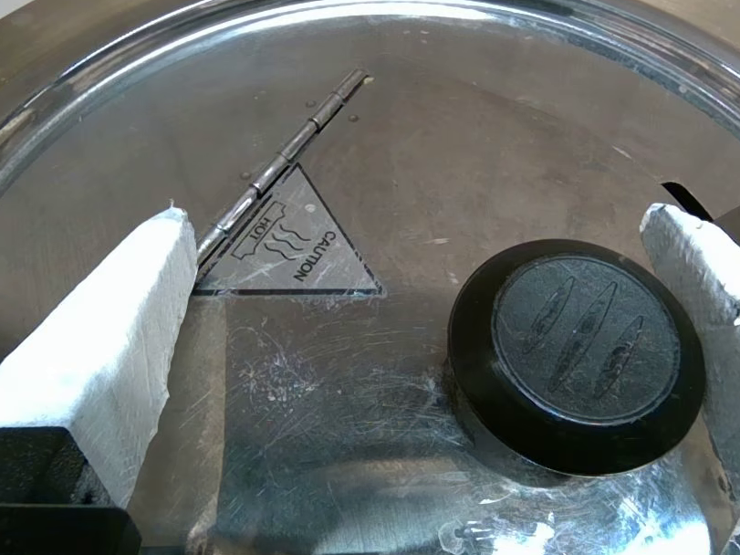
How much is the width of the black knob?
1) 42 millimetres
2) 92 millimetres
3) 20 millimetres
1
How far from the round shiny stainless lid at (x=565, y=87) is the black knob at (x=577, y=365)?
1) 93 millimetres
2) 284 millimetres
3) 163 millimetres
1
Which is at less depth: the round shiny stainless lid or the black knob?
1) the round shiny stainless lid
2) the black knob
2
